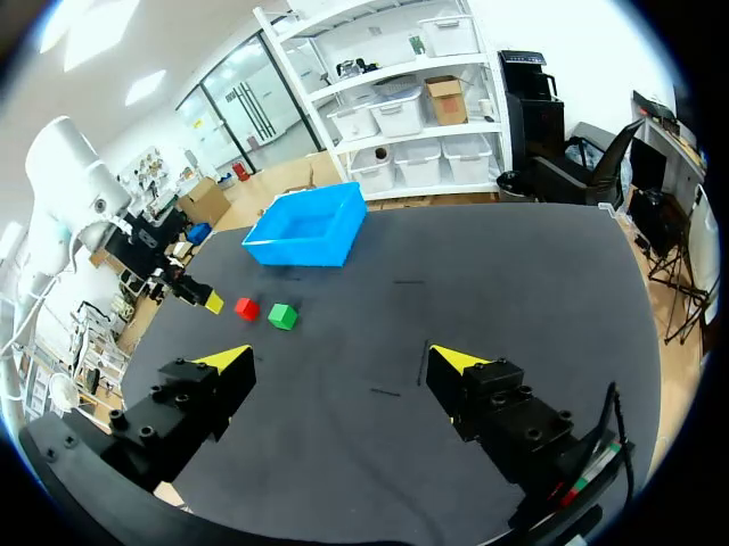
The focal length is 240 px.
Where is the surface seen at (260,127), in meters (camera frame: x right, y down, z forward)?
(-1.465, -2.237, 3.258)

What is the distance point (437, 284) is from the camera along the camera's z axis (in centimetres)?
32.0

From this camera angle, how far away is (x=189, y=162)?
3.600 m

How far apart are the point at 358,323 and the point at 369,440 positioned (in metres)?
0.161

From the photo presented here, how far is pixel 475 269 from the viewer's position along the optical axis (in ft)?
1.017

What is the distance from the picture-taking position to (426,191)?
1.469m

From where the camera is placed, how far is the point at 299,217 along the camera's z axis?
1.914 feet

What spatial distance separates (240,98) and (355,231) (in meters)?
3.929

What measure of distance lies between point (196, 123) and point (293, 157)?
83.83 inches

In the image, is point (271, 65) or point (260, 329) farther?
point (271, 65)

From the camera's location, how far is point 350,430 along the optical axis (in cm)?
22.9

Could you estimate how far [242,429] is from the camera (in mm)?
266

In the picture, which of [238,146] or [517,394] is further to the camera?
[238,146]

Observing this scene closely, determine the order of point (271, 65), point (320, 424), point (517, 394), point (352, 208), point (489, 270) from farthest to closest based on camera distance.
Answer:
point (271, 65)
point (352, 208)
point (489, 270)
point (320, 424)
point (517, 394)

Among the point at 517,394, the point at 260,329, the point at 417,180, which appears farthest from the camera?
the point at 417,180

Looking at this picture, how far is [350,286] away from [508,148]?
4.255ft

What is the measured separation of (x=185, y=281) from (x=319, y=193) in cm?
33.4

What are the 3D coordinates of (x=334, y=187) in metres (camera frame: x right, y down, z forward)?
(-0.033, -0.161, 0.478)

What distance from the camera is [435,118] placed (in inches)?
47.40

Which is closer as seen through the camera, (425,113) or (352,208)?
(352,208)

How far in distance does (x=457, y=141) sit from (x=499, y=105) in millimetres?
461

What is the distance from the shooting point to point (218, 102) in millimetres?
2900

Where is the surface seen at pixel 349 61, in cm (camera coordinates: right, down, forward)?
(-0.9, -120.1, 104.2)
